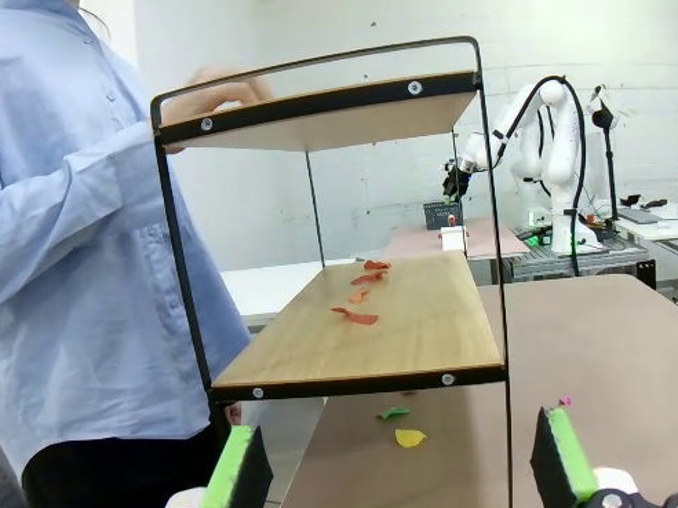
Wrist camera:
In this image, the depth of the point at (x=170, y=46) is roughly 2.19 meters.
The point at (x=582, y=125) is at a depth of 1.81 meters.
The range from the camera to the point at (x=167, y=306) is 0.54 meters.
Between the point at (x=379, y=185) and the point at (x=124, y=125), the object deeper in the scene is the point at (x=379, y=185).
